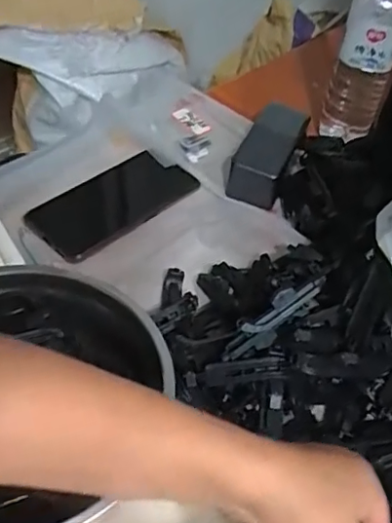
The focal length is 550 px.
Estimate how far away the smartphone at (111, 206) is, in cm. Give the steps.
Opposite edges: (43, 242), (182, 168)
True size parallel to the image plane ≈ 15.8 cm
Size in pixels = √((182 - 43)² + (242 - 168)²) = 157 px
Distance = focal length · true size / size in pixels = 550 · 15.8 / 157 = 55.4 cm
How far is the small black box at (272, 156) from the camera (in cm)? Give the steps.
Opposite edges: (285, 105), (243, 202)
True size parallel to the image plane ≈ 11.7 cm
Size in pixels = √((285 - 243)² + (202 - 105)²) = 106 px
Distance = focal length · true size / size in pixels = 550 · 11.7 / 106 = 60.7 cm
